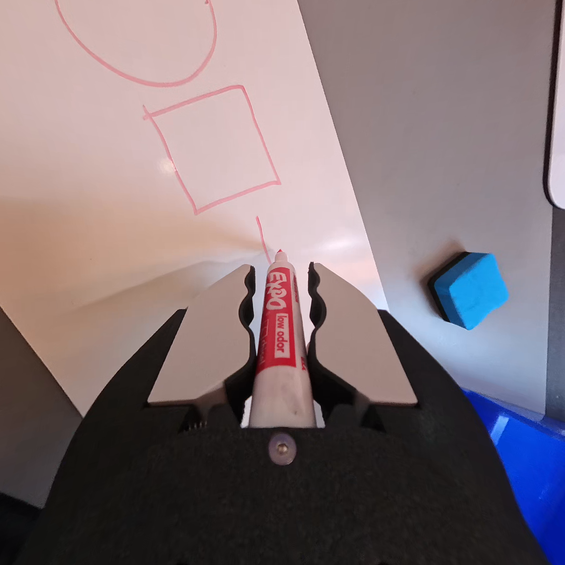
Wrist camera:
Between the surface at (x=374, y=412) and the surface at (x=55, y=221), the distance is 18.3 centimetres.
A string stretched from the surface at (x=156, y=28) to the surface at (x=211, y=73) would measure 3.4 centimetres.
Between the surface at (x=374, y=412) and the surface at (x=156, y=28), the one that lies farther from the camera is the surface at (x=156, y=28).
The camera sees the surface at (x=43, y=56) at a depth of 12.2 centimetres.
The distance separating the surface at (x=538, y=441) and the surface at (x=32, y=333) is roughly 49.7 centimetres.
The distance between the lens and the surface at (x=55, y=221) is 13.5 centimetres.
